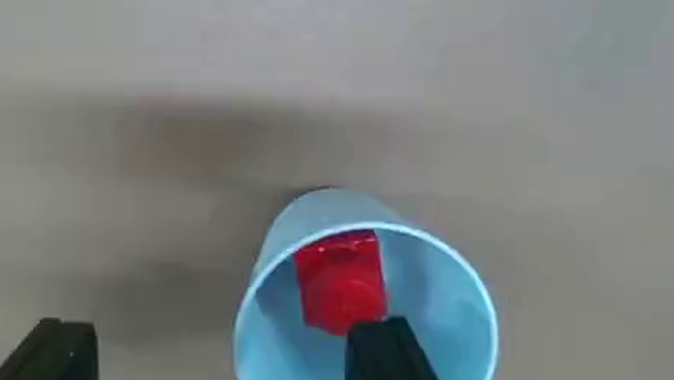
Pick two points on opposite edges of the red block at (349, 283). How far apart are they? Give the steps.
Real span ≈ 2.9 cm
Endpoints: (300, 291), (382, 278)
Span in the image = √((382 - 300)² + (291 - 278)²) = 83 px
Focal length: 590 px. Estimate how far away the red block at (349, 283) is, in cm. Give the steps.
Depth = focal length × real span / span in the image = 590 × 2.9 / 83 = 20.6 cm
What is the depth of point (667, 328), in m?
0.259
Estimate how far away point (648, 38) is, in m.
0.237
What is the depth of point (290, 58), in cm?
23.5
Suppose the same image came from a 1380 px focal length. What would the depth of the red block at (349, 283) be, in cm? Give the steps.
Depth = focal length × real span / span in the image = 1380 × 2.9 / 83 = 48.2 cm
